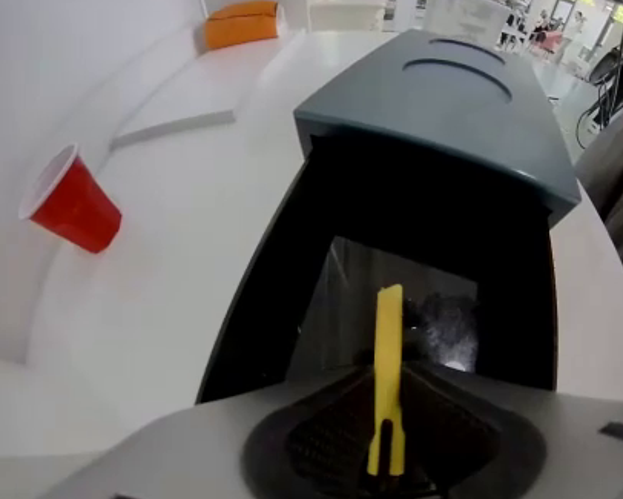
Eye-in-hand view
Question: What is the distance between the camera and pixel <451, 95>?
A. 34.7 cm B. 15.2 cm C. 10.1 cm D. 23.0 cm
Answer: C

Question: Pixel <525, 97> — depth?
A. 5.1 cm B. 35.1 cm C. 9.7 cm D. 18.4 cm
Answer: C

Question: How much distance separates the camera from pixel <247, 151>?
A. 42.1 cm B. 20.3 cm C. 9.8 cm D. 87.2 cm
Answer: B

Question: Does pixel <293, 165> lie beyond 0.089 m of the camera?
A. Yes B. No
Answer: A

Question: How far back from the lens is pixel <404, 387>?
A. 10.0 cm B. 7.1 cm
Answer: A

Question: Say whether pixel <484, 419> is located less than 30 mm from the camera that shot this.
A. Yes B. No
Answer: B

